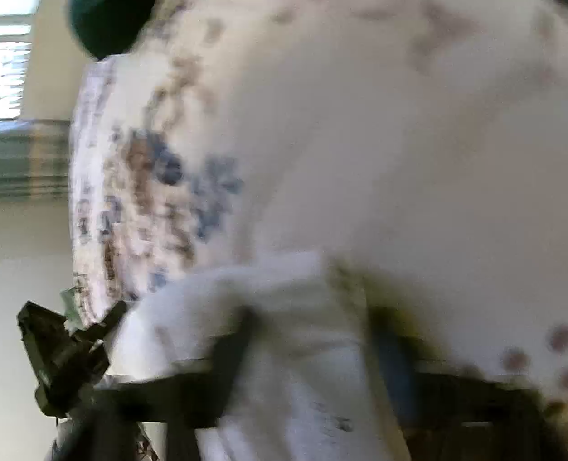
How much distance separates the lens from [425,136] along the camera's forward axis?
104 mm

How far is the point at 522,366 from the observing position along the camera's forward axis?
2.99 inches

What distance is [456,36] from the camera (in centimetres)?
8.6

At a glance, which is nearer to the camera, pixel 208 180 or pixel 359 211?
pixel 359 211

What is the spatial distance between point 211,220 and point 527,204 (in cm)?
20.2

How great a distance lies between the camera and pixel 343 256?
13.6 cm

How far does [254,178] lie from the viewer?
0.581 feet

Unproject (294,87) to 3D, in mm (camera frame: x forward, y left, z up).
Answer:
(152, -5, 86)

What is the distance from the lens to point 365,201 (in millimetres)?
127

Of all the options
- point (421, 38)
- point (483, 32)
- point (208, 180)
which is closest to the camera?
point (483, 32)

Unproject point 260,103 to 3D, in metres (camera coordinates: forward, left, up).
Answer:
(0.172, 0.017, 0.085)

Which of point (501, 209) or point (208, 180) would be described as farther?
point (208, 180)

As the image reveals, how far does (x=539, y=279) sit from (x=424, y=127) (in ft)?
0.270

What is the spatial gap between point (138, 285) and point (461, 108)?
40.1 centimetres

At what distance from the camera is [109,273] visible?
1.570 feet

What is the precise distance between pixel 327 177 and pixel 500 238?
3.51 inches

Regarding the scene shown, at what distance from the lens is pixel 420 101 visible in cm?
10.4

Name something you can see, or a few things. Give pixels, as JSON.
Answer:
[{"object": "pants", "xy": [296, 386]}]
